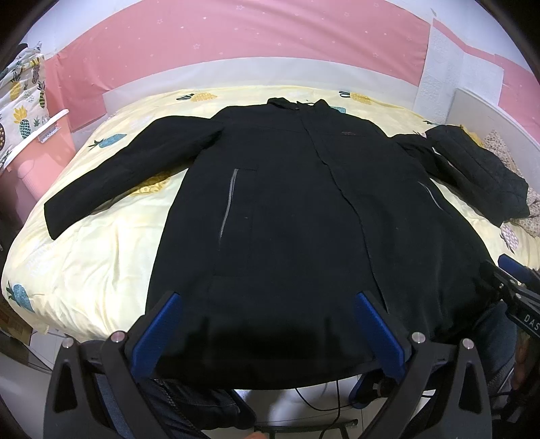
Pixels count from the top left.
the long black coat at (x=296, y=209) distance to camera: 26 centimetres
